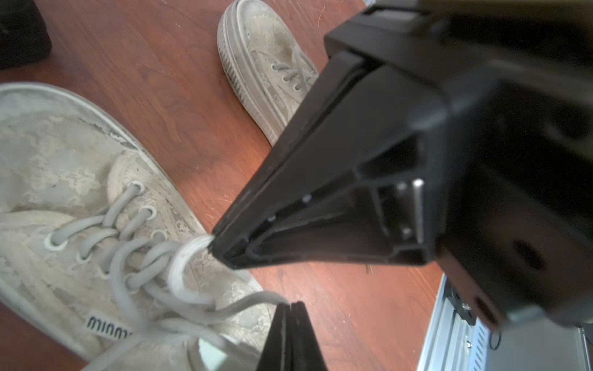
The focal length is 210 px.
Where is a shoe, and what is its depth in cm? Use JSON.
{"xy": [272, 74], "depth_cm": 21.1}
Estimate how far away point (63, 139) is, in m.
0.116
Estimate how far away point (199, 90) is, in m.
0.217
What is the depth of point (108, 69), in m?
0.180
